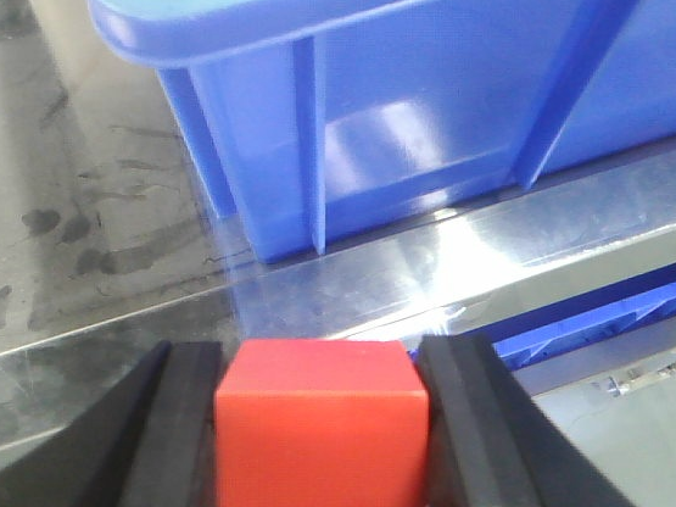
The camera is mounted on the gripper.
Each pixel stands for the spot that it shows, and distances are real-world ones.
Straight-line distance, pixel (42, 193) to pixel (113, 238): 4.7 cm.
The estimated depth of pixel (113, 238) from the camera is 28.2 cm.
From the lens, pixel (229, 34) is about 12.8 cm away.
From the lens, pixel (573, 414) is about 117.3 cm away.
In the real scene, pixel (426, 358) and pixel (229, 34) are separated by 8.0 cm, point to point.
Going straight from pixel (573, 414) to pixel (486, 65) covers 111.6 cm.
